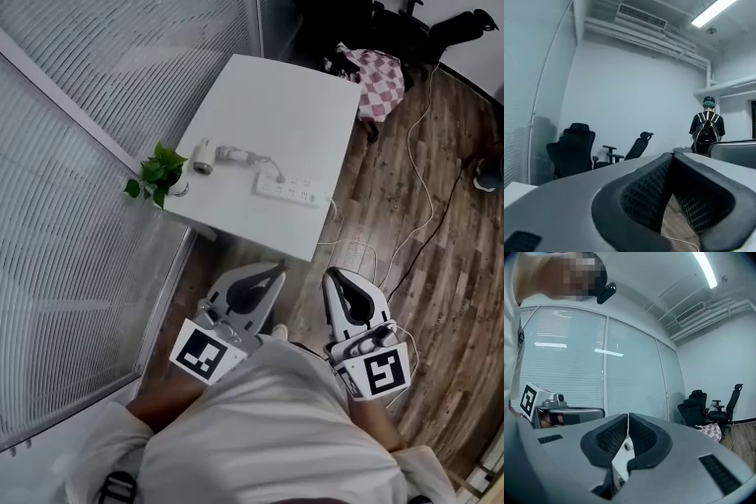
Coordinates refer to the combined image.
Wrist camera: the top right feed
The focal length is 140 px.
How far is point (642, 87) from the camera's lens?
2823 mm

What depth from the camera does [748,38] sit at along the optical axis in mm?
1805

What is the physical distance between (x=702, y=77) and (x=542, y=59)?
355.4 cm

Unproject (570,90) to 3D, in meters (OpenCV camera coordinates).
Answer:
(-1.073, -0.587, 2.474)

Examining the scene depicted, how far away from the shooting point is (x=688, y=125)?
125.43 inches

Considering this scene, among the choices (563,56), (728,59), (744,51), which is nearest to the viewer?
(563,56)

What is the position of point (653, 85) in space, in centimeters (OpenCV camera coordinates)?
(49.1, -86.1, 289.1)

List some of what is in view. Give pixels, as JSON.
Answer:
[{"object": "person", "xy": [706, 123]}]

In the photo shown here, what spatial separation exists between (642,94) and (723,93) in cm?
183.9

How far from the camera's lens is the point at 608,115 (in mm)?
2693

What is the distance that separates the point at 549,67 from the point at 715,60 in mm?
3417

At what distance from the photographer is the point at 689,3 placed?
1.72 m

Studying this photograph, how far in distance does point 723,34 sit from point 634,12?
2.12 metres

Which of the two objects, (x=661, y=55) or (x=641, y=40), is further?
(x=661, y=55)

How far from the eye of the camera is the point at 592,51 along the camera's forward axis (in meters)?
2.51

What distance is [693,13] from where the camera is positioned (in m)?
1.92

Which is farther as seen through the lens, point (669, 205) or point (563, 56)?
point (669, 205)

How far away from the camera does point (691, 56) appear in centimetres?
255.3
